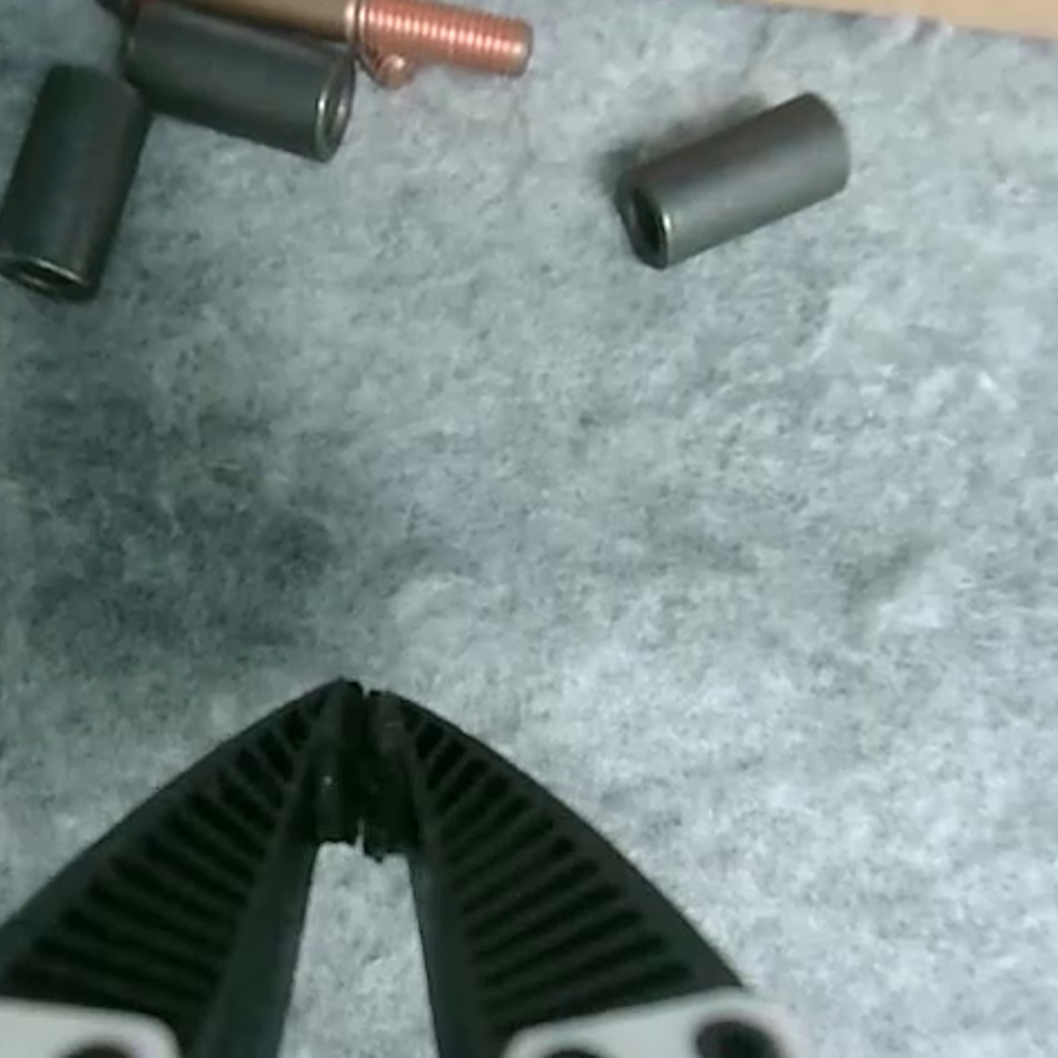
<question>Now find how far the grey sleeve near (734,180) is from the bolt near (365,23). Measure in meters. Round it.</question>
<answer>Roughly 0.06 m.</answer>
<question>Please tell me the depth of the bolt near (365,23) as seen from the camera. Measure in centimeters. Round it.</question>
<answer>Approximately 16 cm.</answer>
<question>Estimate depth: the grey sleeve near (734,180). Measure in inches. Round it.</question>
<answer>I'd say 6 in.</answer>
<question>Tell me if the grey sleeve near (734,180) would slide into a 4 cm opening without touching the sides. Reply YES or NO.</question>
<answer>YES</answer>
